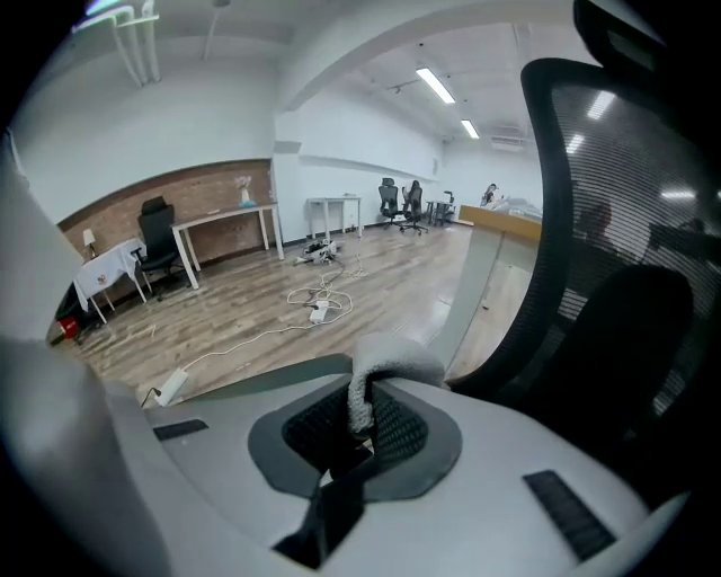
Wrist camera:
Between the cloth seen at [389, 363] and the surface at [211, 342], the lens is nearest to the cloth seen at [389, 363].
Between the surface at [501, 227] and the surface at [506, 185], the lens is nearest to the surface at [501, 227].
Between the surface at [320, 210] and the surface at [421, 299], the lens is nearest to the surface at [421, 299].
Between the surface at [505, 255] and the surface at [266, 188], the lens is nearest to the surface at [505, 255].
